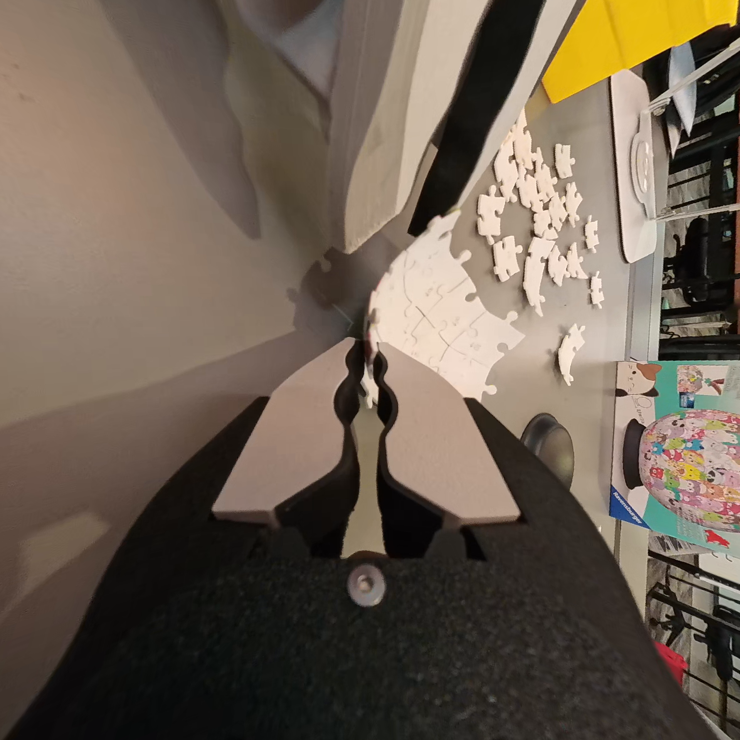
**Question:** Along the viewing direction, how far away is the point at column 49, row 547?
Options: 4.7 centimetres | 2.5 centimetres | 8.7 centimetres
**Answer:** 8.7 centimetres

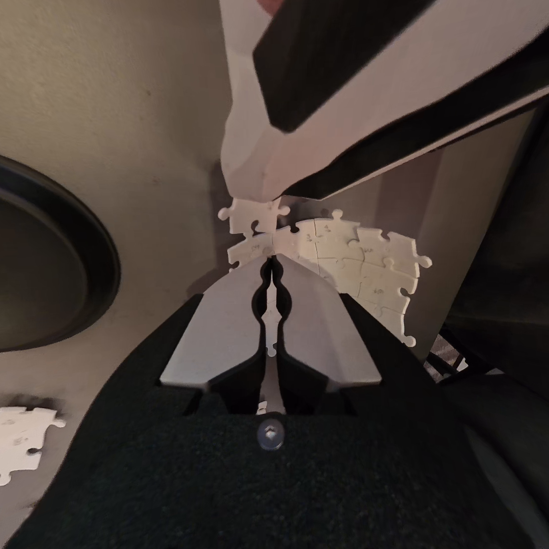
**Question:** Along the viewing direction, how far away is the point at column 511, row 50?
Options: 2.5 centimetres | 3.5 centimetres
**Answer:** 3.5 centimetres

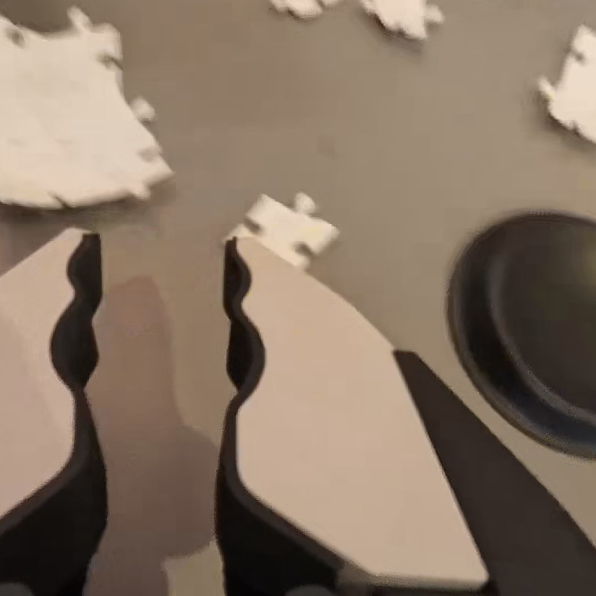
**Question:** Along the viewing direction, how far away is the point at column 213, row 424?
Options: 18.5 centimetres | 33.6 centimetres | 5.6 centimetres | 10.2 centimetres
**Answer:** 18.5 centimetres

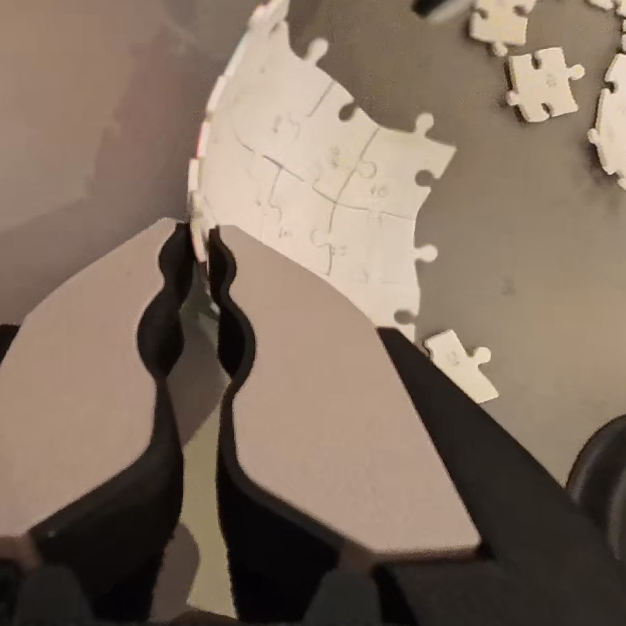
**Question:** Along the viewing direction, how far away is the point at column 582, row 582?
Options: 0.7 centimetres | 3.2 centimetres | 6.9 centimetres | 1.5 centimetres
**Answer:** 6.9 centimetres

